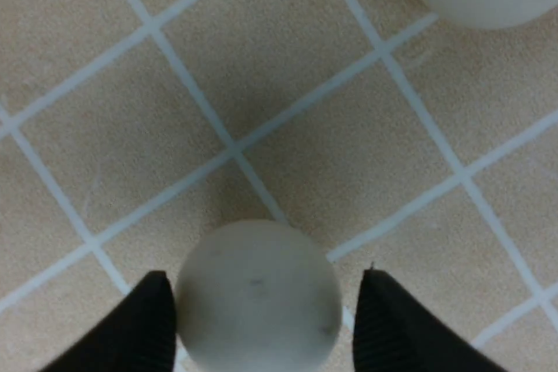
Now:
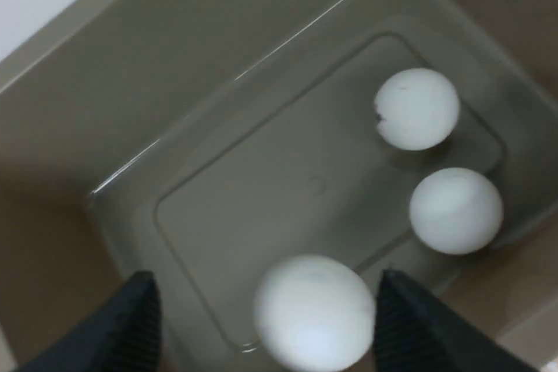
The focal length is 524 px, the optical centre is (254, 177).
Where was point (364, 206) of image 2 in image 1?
out of view
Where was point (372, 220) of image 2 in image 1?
out of view
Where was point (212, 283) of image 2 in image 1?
out of view
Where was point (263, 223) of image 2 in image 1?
out of view
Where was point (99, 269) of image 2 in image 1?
out of view
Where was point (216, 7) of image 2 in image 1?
out of view
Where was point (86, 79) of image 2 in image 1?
out of view
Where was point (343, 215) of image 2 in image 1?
out of view
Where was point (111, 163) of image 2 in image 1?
out of view
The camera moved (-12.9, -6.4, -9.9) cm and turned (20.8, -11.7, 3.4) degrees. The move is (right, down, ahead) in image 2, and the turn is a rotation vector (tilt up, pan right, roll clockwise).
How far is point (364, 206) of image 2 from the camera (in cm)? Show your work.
In image 1: out of view, so can't triangulate
Estimated depth: about 28.4 cm
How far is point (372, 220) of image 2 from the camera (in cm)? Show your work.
In image 1: out of view, so can't triangulate
Estimated depth: about 28.1 cm
